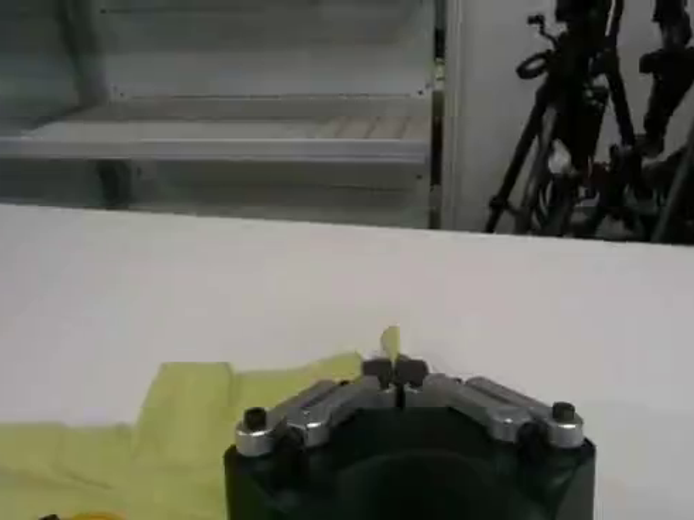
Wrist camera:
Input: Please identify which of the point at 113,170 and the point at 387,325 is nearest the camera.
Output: The point at 387,325, it seems.
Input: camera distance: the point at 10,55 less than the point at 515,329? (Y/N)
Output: N
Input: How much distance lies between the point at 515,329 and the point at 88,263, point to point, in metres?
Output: Best guess: 0.296 m.
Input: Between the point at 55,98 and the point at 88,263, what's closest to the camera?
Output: That's the point at 88,263.
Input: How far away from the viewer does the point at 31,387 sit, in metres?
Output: 0.236 m, roughly.
